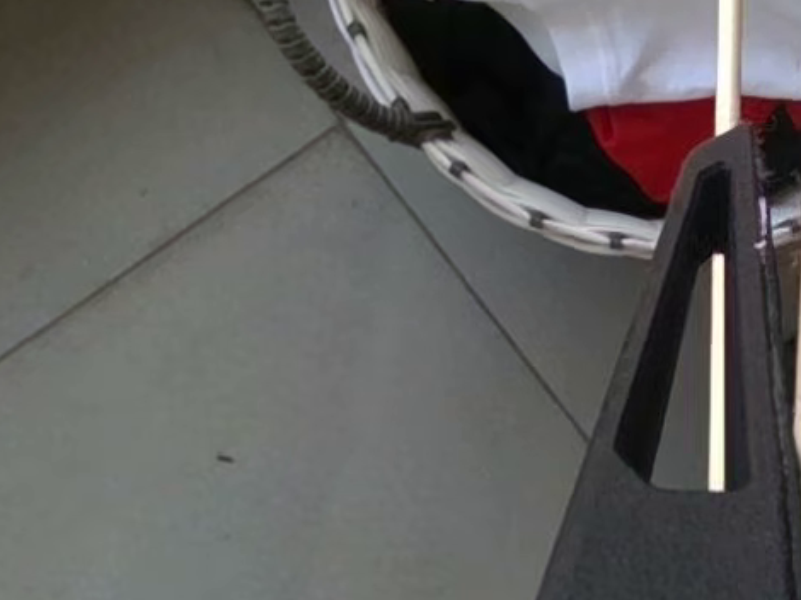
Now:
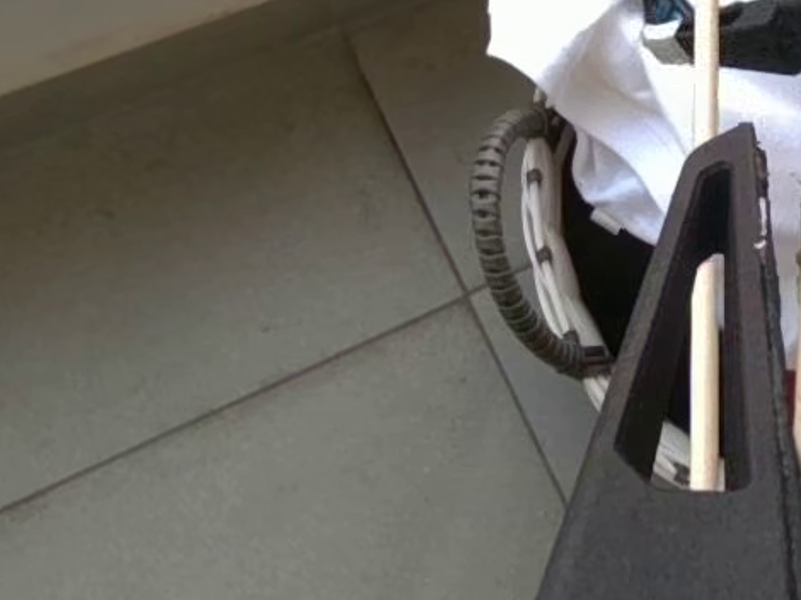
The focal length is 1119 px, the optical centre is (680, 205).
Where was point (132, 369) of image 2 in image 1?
[15, 255]
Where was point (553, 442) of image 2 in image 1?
[457, 248]
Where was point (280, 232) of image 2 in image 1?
[134, 93]
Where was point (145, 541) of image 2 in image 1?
[72, 416]
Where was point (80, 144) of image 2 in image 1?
out of view
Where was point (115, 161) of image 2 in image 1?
out of view
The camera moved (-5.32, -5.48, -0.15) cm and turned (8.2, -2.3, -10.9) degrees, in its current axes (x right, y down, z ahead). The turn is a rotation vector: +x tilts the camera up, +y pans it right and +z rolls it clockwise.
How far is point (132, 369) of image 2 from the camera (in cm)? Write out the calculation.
In image 1: (15, 255)
Lens distortion: small
Corrected for the turn = (15, 255) rotated by (-8.2, 2.3, 10.9) degrees = (56, 292)
Shift in y = 292 − 369 = -77 px
Pixels from centre = 292 − 205 = 87 px
Depth = (focal length × move down − pixels from centre × move ahead) / shift = (1119 × (-5.48) − 87 × (-0.15)) / (-77) = (-6132.12 − (-13.05)) / (-77) = -6119.07 / (-77) = 79.5 cm
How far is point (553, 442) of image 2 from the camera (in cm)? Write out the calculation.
In image 1: (457, 248)
Lens distortion: small
Corrected for the turn = (457, 248) rotated by (-8.2, 2.3, 10.9) degrees = (481, 369)
Shift in y = 369 − 442 = -73 px
Pixels from centre = 369 − 205 = 164 px
Depth = (focal length × move down − pixels from centre × move ahead) / shift = (1119 × (-5.48) − 164 × (-0.15)) / (-73) = (-6132.12 − (-24.6)) / (-73) = -6107.52 / (-73) = 83.7 cm
